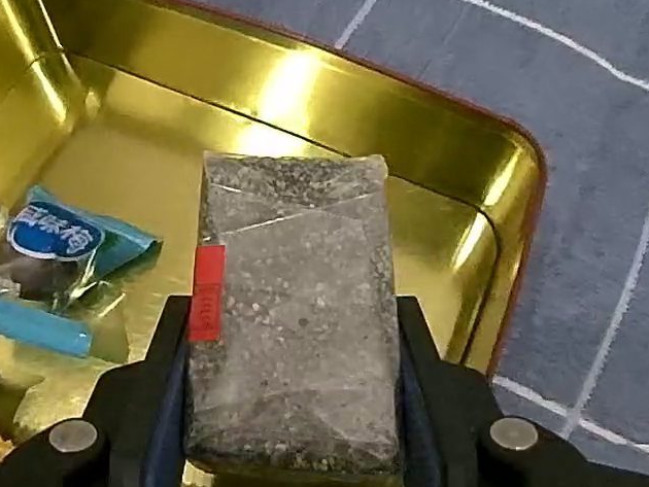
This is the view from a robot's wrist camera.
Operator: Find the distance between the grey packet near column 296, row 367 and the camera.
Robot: 9.7 cm
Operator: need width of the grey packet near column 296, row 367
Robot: 2.9 cm
